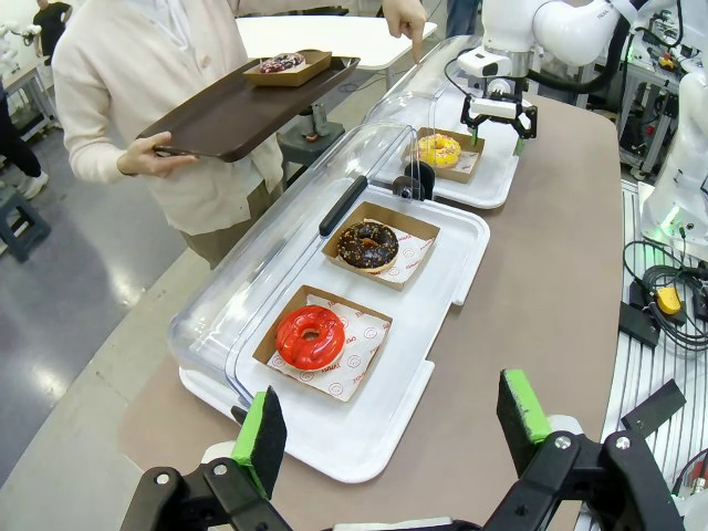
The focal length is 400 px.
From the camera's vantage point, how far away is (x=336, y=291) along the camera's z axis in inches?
22.45

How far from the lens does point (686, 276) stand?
70.1 centimetres

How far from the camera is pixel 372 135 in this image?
1.755 ft

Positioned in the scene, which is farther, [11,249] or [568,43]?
[11,249]

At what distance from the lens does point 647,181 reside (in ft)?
6.813

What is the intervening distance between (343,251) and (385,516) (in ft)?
1.198

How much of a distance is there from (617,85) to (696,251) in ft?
7.502

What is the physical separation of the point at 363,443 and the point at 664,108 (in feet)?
8.303

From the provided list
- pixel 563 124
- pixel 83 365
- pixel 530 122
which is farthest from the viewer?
pixel 83 365

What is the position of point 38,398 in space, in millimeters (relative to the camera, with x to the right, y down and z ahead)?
(-1377, 556, 1300)

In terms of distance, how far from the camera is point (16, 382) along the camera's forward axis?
1.348 m

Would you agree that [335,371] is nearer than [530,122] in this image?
Yes

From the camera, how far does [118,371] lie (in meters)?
1.384

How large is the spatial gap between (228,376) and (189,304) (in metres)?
0.096

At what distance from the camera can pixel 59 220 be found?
203.4 cm

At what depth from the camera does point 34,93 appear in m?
2.663

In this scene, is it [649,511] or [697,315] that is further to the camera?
[697,315]

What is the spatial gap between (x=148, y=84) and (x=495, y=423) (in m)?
0.728

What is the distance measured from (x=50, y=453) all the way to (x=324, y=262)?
148.5 cm

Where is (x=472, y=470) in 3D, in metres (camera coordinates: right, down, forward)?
(0.139, 0.232, 0.415)

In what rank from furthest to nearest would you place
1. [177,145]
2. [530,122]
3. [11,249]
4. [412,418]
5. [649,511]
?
[11,249] > [530,122] > [177,145] > [412,418] > [649,511]

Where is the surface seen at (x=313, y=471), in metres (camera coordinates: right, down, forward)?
(-0.046, 0.232, 0.423)

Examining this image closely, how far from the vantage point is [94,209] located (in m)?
2.059
